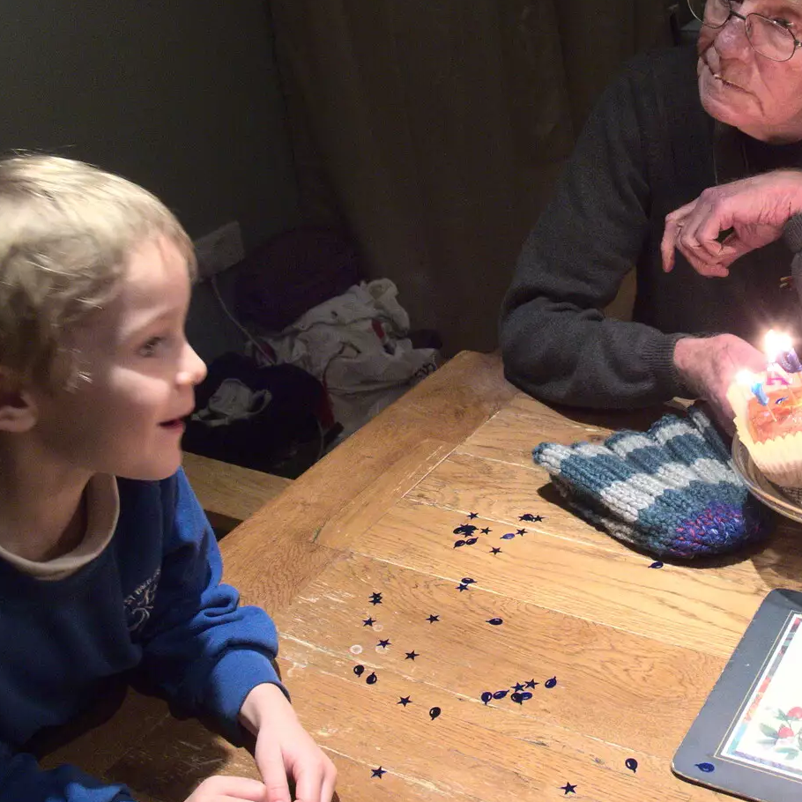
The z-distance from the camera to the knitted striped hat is 140 centimetres.
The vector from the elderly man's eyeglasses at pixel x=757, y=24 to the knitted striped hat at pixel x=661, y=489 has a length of 48 centimetres.
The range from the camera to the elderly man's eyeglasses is 161 centimetres.
